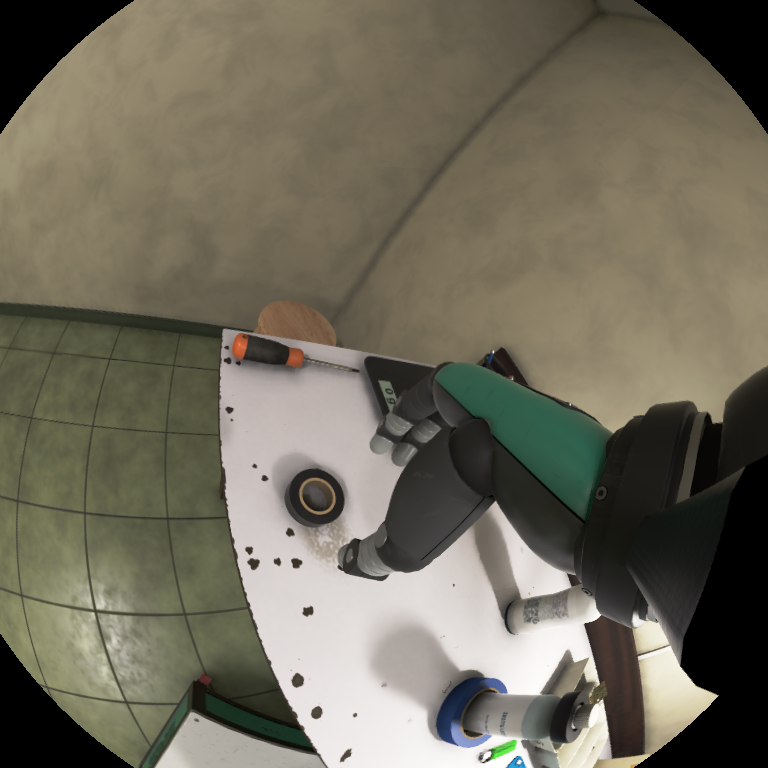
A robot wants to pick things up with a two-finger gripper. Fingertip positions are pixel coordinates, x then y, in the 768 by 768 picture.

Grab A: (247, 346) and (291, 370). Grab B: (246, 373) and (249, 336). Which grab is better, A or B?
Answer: B

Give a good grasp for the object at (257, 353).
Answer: [[246, 376], [280, 341]]

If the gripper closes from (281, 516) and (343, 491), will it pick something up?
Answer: Yes

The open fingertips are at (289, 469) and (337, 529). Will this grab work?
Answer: Yes

